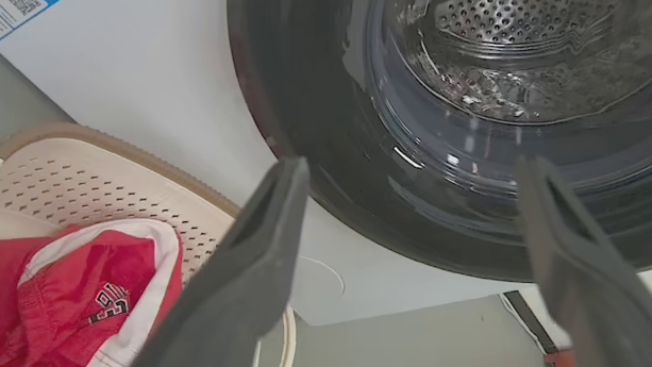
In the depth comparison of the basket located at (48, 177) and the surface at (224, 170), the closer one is the basket located at (48, 177).
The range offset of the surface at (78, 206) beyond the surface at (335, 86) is 0.084 m.
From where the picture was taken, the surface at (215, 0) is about 0.420 m away.
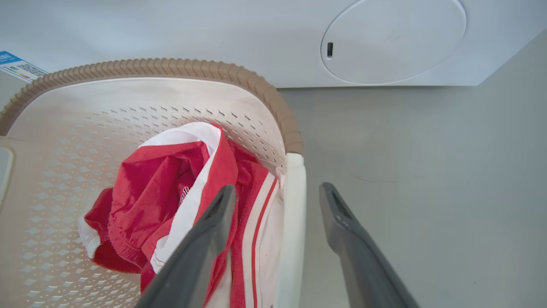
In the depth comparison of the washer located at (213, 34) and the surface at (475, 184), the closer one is the washer located at (213, 34).
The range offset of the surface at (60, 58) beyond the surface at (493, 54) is 0.078 m.
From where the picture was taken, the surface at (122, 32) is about 0.197 m away.
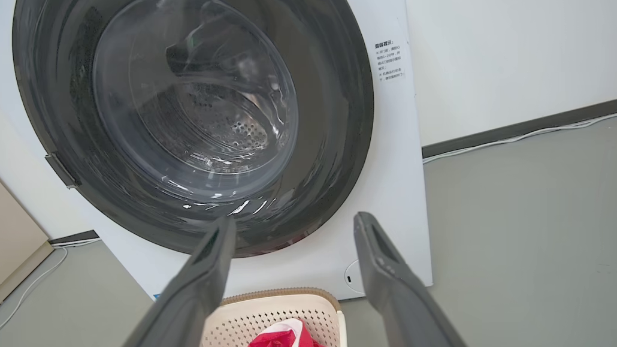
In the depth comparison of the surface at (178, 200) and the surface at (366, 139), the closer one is the surface at (366, 139).
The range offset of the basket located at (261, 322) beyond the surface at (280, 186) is 0.086 m.
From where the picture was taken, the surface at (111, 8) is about 0.343 m away.
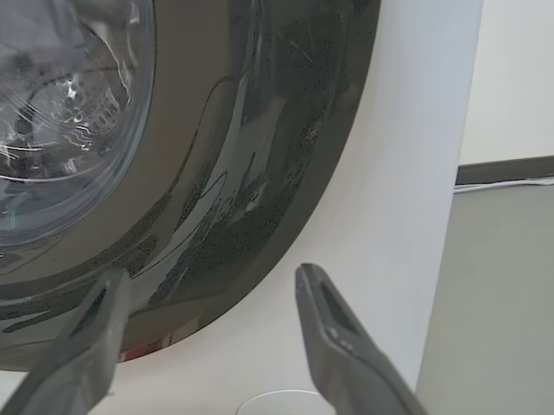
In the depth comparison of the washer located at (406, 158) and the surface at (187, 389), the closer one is the washer located at (406, 158).
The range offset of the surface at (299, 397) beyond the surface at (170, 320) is 0.121 m.
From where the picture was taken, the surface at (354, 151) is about 0.221 m away.
